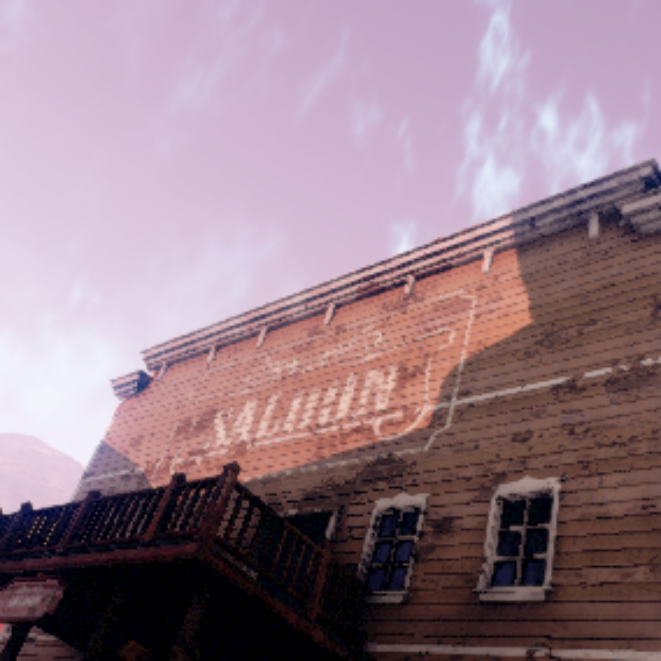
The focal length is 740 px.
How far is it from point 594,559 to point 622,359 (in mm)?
3043

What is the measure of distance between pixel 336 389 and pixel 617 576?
22.1ft

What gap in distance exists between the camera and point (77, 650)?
13.4m

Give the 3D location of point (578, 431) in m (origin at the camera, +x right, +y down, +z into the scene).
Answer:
(3.29, 1.40, 9.97)

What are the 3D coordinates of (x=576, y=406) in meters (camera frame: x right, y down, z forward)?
(3.35, 1.09, 10.27)

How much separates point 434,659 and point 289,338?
341 inches

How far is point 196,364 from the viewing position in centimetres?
1831

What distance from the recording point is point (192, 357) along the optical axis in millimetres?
18746

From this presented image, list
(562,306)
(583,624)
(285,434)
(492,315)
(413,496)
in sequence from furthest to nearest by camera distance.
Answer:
(285,434)
(492,315)
(562,306)
(413,496)
(583,624)

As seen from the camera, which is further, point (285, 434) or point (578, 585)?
point (285, 434)

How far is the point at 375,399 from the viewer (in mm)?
13067

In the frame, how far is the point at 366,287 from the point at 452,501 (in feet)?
19.9

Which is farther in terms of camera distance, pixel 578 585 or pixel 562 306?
pixel 562 306

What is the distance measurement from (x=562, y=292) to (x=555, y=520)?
419 cm

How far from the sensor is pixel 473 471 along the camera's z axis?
10.6 meters

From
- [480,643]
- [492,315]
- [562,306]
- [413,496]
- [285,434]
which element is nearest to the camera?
[480,643]

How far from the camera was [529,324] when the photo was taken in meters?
12.0

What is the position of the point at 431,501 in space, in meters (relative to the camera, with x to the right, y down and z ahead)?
(1.46, 2.53, 10.65)

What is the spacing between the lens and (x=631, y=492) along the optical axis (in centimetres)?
887

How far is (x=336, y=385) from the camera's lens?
1408 cm

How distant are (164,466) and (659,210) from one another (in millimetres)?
10732

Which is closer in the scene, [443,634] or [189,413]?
[443,634]

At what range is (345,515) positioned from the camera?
1151cm
